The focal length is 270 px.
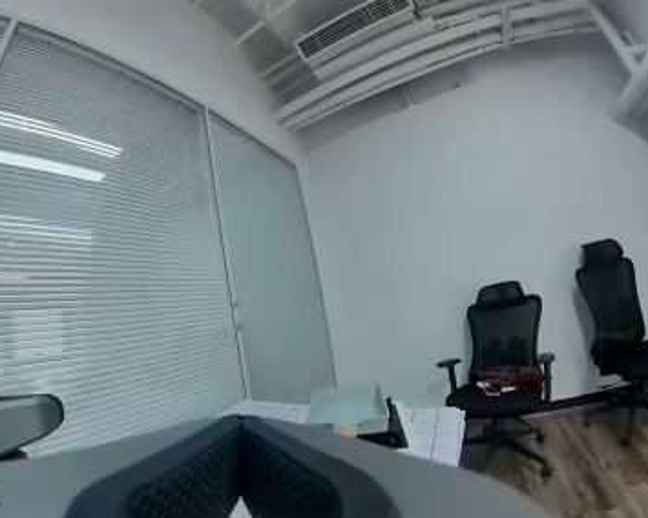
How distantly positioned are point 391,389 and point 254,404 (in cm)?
149.1

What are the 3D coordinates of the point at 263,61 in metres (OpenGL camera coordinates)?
(-0.468, 1.876, -2.305)

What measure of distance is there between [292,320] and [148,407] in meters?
1.073

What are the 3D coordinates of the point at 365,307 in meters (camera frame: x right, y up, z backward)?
(0.348, -0.389, -2.280)

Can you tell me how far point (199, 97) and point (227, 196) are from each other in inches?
25.32

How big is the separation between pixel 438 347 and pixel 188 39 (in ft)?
9.242

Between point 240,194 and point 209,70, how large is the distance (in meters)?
0.941

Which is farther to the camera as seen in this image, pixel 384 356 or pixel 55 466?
pixel 384 356

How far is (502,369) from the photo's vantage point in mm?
1547

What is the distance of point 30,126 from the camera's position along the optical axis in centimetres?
55.2

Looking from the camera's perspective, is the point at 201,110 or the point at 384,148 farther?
the point at 384,148

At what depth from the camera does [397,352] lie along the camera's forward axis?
2.159 metres

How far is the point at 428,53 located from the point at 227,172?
1736 millimetres

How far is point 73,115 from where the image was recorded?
0.715 m

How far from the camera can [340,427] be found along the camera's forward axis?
1.341 feet

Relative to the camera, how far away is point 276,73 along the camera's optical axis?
2272 mm

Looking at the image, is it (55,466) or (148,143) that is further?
(148,143)

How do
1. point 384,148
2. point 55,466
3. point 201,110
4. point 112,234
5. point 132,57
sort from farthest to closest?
point 384,148 > point 201,110 > point 132,57 > point 112,234 > point 55,466

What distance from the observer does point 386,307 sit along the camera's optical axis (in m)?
2.224

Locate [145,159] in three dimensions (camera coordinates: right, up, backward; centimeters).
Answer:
(-73.7, 45.0, -99.4)

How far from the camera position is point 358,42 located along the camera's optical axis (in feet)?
5.986

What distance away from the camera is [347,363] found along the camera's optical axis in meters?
2.240

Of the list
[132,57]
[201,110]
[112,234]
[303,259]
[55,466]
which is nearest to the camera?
[55,466]
